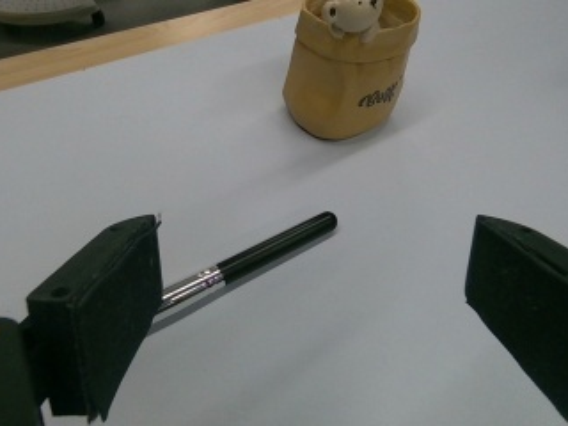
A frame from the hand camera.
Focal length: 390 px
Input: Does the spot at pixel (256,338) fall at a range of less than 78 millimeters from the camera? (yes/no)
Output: No.
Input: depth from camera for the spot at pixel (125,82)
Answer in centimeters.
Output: It's about 31.3 centimeters away.
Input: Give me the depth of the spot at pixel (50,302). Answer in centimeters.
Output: 6.2 centimeters.
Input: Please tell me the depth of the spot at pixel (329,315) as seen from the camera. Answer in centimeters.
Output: That's 19.0 centimeters.
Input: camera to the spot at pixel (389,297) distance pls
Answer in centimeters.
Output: 19.8 centimeters.
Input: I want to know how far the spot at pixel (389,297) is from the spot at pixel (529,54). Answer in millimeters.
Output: About 323 millimeters apart.
